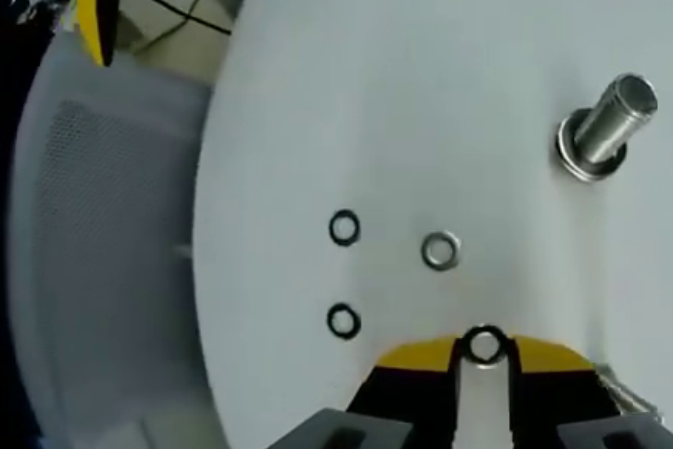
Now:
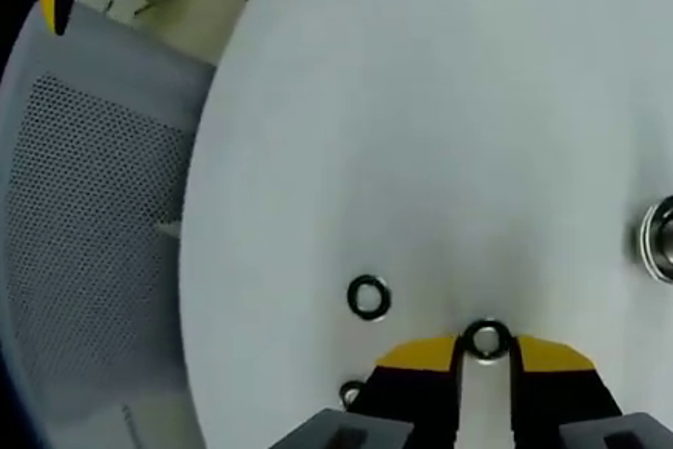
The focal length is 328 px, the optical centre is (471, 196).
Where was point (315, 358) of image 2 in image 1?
[309, 295]
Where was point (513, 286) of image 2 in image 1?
[460, 204]
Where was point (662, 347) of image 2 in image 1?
[611, 250]
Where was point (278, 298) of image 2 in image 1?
[277, 250]
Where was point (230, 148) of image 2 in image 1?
[232, 143]
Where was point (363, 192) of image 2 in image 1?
[338, 153]
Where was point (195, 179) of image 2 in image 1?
[204, 174]
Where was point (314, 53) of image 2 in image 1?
[292, 61]
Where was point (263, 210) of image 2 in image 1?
[262, 183]
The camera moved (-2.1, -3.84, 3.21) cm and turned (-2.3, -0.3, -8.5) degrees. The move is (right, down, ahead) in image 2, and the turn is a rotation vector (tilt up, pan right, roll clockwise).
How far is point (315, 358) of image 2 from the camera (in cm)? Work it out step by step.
Same point in image 1: (309, 295)
Lens distortion: too large to triangulate
Depth ~ 11.8 cm
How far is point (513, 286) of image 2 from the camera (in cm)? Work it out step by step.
Same point in image 1: (460, 204)
Lens distortion: small
Without the rotation = (460, 204) rotated by (2.3, 0.3, 8.5) degrees = (462, 189)
Shift in y = 189 - 286 = -97 px
Pixels from centre = 189 - 196 = -7 px
Depth = (focal length * move down - pixels from centre * move ahead) / shift = (328 * (-3.84) - (-7) * 3.21) / (-97) = (-1259.52 - (-22.47)) / (-97) = -1237.05 / (-97) = 12.8 cm
